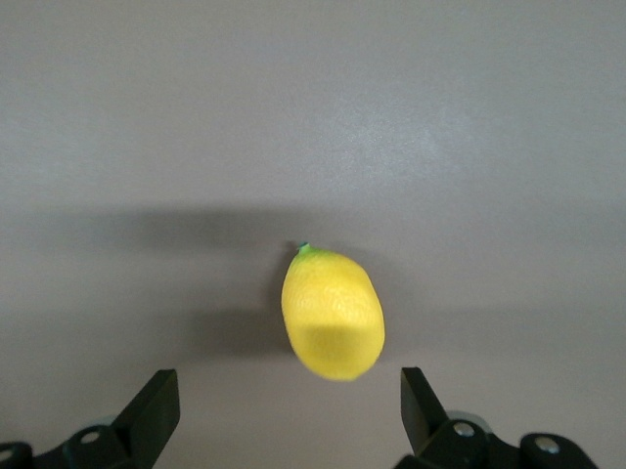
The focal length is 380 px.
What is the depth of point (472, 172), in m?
0.251
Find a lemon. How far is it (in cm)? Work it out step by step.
Position in the image: (331, 305)
Opposite edges: (333, 252), (333, 379)
Apparent span = 379 - 252 = 127 px
True span ~ 7.5 cm
Distance from the camera = focal length * true span / apparent span = 380 * 7.5 / 127 = 22.4 cm
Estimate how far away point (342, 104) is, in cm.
24.4
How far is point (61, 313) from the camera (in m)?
0.266
